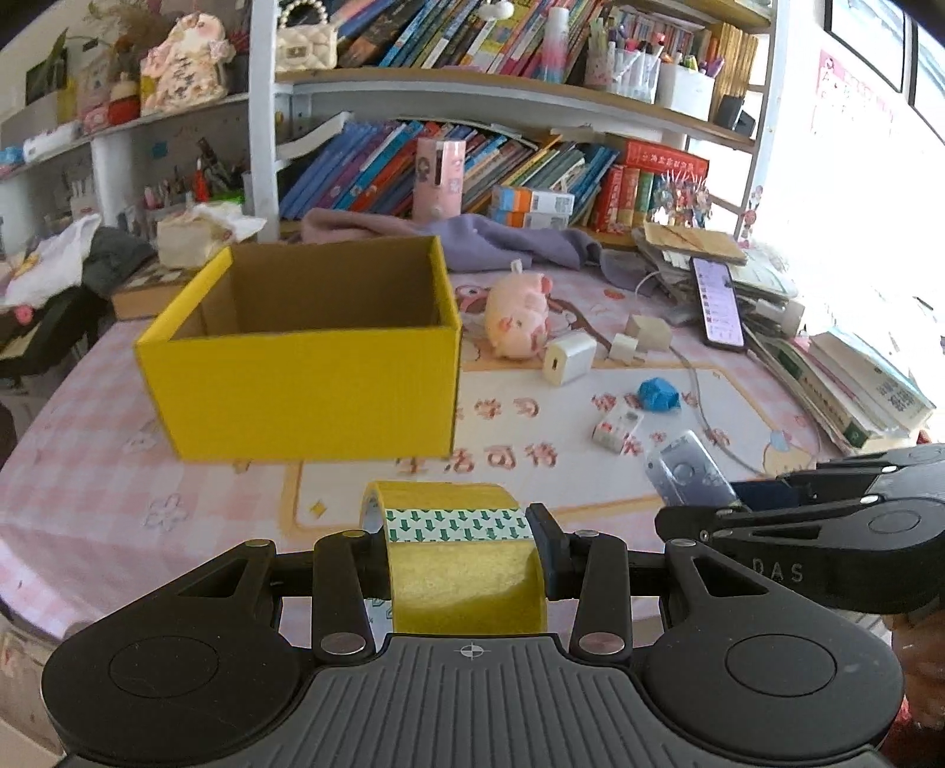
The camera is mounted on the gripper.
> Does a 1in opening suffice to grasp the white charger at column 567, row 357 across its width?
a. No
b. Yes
a. No
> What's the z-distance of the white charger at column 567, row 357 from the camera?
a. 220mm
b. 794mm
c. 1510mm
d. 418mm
d. 418mm
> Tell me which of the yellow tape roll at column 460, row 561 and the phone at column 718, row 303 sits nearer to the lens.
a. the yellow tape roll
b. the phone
a. the yellow tape roll
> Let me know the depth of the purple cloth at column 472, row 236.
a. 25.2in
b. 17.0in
a. 25.2in
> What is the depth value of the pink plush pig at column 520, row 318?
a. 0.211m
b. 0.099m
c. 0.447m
c. 0.447m
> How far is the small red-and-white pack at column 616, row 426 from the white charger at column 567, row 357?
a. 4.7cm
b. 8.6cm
b. 8.6cm
